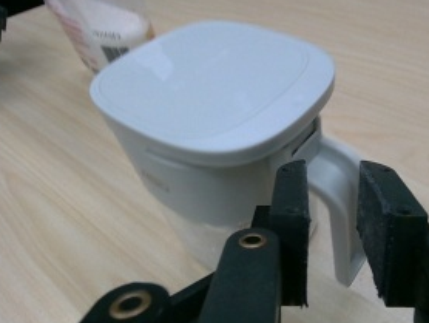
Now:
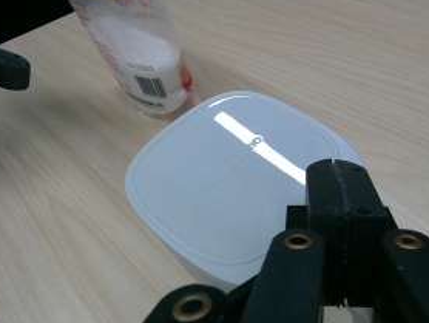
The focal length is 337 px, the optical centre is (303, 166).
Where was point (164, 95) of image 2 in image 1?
hidden
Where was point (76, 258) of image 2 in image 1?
[35, 228]
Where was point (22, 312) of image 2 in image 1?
out of view
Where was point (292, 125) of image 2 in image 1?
[261, 41]
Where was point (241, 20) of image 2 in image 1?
[211, 12]
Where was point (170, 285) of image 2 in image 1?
[140, 245]
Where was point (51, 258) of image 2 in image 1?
[6, 230]
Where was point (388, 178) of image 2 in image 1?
[361, 137]
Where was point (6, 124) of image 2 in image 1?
out of view
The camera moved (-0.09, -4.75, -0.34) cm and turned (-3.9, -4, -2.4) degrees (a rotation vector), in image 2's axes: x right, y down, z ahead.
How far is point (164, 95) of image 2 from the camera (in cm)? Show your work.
In image 1: hidden, so can't triangulate
Estimated depth ≈ 28.7 cm
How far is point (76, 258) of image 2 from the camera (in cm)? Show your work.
In image 1: (35, 228)
Lens distortion: small
Corrected for the turn = (35, 228) rotated by (3.9, 4, 2.4) degrees = (72, 192)
Shift in y = 192 - 258 = -66 px
Pixels from centre = 192 - 166 = 26 px
Depth = (focal length · move down - pixels from centre · move ahead) / shift = (337 · (-4.75) - 26 · (-0.34)) / (-66) = (-1600.75 - (-8.84)) / (-66) = -1591.91 / (-66) = 24.1 cm
